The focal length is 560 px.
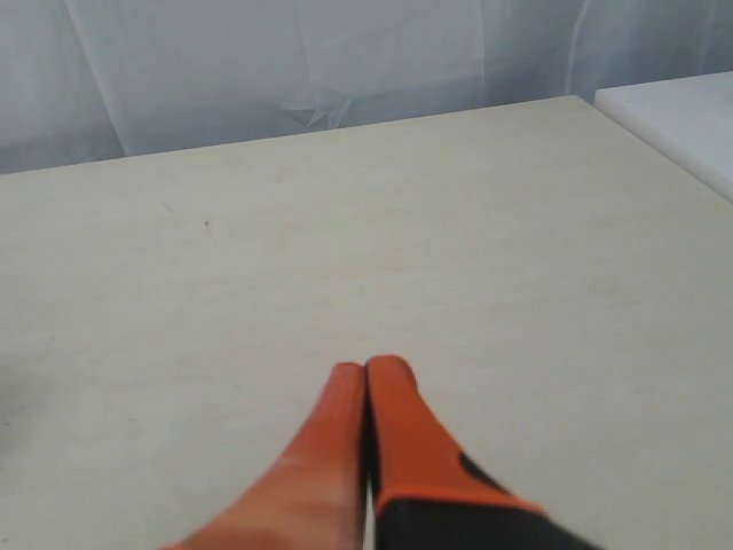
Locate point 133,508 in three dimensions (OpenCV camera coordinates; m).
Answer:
(-0.116, 0.129, 0.286)

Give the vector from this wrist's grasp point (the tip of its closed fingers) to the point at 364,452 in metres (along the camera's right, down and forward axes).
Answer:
(-0.002, 0.000, -0.026)

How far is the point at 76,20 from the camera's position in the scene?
0.622 meters

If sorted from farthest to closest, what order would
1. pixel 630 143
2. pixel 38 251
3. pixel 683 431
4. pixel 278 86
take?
pixel 278 86, pixel 630 143, pixel 38 251, pixel 683 431

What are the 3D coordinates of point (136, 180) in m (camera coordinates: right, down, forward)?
(-0.235, -0.072, 0.584)

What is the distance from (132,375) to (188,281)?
0.095m

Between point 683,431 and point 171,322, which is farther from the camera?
point 171,322

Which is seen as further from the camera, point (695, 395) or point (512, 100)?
point (512, 100)

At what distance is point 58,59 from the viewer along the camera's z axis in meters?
0.642

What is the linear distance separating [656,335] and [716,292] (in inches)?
2.50

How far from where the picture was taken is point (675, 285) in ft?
1.268

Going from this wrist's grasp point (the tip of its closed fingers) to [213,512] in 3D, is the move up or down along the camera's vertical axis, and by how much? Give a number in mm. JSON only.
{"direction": "down", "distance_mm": 96}

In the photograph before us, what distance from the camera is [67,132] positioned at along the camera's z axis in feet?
2.258

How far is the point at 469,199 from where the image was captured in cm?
50.0

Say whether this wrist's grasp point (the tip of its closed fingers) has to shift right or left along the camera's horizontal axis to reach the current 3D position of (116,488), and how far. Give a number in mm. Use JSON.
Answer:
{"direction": "left", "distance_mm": 130}

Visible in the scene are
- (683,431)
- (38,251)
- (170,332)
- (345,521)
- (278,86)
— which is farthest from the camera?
(278,86)

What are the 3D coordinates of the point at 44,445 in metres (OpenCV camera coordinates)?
(-0.180, 0.109, 0.320)

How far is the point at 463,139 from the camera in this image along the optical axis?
604mm

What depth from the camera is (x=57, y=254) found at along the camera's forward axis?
478mm

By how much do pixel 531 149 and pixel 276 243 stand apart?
279mm

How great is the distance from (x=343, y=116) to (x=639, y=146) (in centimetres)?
34.1

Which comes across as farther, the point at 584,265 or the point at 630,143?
the point at 630,143

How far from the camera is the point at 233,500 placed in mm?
285

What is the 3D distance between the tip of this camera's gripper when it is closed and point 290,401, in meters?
0.224

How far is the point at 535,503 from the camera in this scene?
0.270 metres

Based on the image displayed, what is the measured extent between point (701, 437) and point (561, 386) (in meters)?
0.071

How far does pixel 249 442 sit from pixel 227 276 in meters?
0.157
